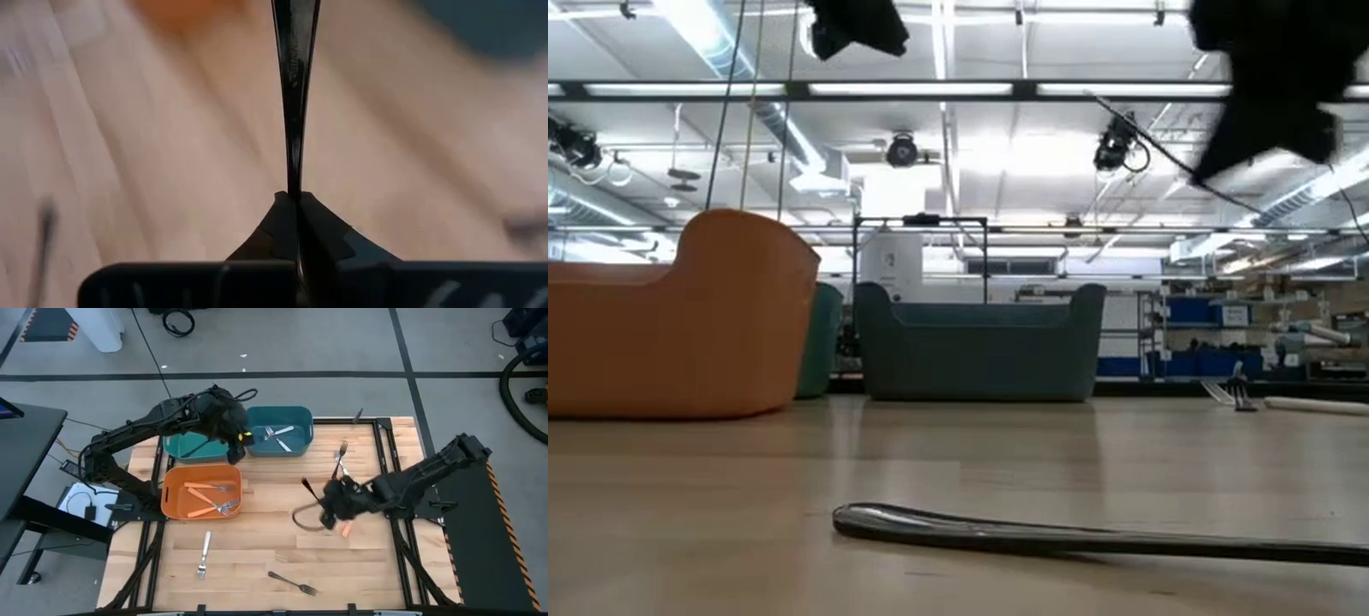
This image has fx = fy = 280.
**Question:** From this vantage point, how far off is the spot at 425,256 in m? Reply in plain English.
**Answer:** Roughly 0.221 m.

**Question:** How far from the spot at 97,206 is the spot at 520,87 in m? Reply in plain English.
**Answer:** It's about 0.430 m.

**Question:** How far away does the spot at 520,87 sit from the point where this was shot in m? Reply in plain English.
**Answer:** The spot at 520,87 sits about 0.258 m away.

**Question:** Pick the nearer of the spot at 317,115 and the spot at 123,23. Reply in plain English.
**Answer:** It's the spot at 317,115.

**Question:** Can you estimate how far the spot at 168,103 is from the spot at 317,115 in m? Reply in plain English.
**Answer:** Roughly 0.167 m in a straight line.

